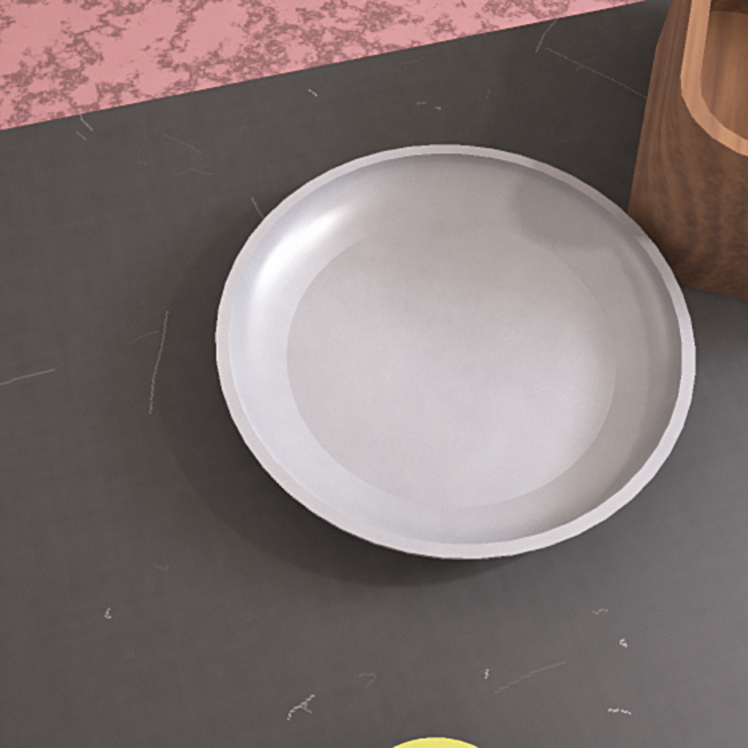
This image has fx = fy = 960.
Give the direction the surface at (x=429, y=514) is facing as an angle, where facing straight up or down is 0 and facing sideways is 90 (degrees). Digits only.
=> 26
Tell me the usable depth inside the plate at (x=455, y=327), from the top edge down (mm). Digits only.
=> 19
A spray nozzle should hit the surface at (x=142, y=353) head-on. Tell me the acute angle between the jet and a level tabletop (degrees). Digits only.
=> 90
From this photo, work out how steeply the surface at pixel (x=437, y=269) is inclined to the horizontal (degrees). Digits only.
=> 0
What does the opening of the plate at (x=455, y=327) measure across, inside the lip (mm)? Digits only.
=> 174
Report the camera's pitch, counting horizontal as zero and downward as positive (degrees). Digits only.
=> 62
